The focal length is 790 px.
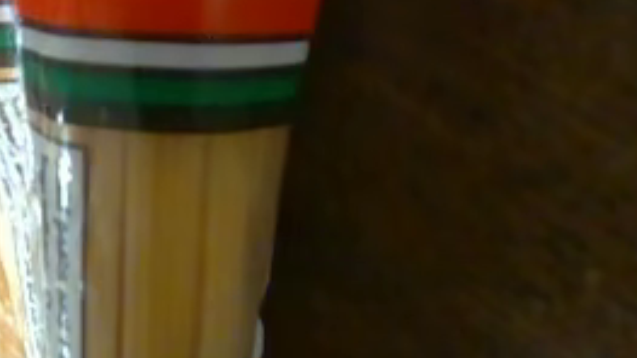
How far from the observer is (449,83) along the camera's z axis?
0.092 meters

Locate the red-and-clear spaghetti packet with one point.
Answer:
(165, 243)

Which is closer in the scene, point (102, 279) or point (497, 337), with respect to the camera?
point (102, 279)

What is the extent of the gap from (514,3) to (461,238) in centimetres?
2.6

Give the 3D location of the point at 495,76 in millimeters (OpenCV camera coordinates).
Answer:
(18, -11, 89)

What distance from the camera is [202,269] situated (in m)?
0.064

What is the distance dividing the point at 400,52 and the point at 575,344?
0.120 feet

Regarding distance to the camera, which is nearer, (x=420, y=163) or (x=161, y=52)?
(x=161, y=52)

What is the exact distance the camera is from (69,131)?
2.44 inches

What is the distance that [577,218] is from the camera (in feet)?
0.291

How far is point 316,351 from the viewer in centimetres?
10.6

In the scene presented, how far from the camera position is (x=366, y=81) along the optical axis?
9.5 cm

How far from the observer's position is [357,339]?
0.103 metres

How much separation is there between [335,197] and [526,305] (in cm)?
2.5

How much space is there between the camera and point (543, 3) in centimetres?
8.6

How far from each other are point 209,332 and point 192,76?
0.069 feet

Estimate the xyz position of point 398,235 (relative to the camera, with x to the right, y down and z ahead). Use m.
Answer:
(0.009, 0.007, 0.097)
